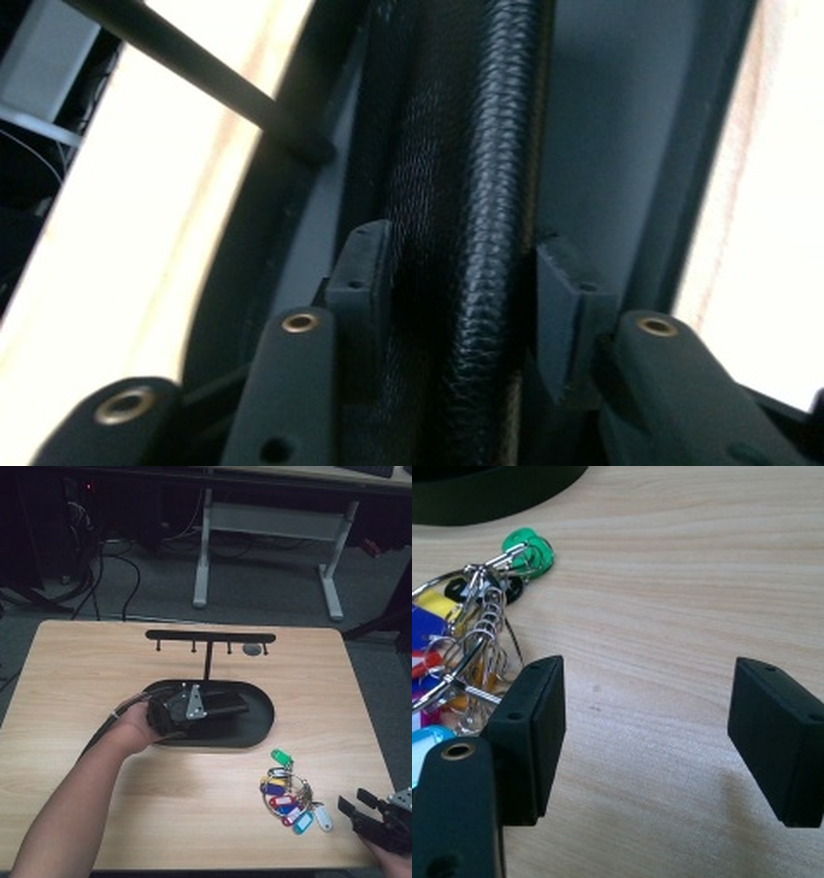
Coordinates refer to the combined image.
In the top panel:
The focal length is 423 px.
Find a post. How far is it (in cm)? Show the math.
Position in the image: (214, 84)
Edges: (193, 84), (212, 54)
Size in the image = sqrt((212 - 193)^2 + (84 - 54)^2) = 36 px
True size: about 1.1 cm
Depth = focal length * true size / size in the image = 423 * 1.1 / 36 = 12.9 cm
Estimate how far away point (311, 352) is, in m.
0.063
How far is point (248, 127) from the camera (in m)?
0.231
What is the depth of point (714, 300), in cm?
12.1
